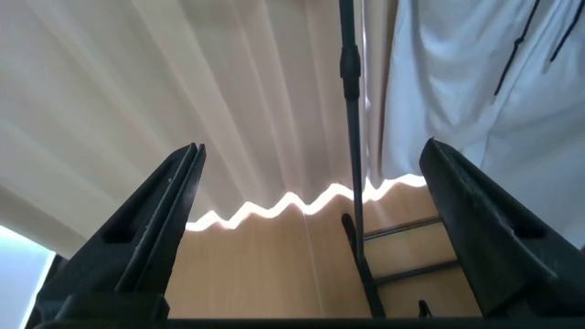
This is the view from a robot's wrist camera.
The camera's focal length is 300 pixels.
How much distance separates the camera from the point at (x=430, y=235), in meters? Digits only. -> 1.039
How much distance separates the camera from the point at (x=400, y=230), in meters? Digits only. -> 1.067
How much distance separates the camera from the point at (x=34, y=58), in meters? Digits only. -> 0.599
How much distance separates the camera from the point at (x=140, y=126), in meters? Digits only. -> 0.748
How much distance separates the camera from the point at (x=188, y=252), in meters? Digits only. -> 1.189
How much distance separates the camera from the point at (x=118, y=24), in meters? Digits only. -> 0.564
distance from camera to the point at (x=335, y=250), in meters? Digits only. -> 1.068
What's the distance between the point at (x=430, y=235) and the point at (x=118, y=24), in meters? Digits only. -> 1.082
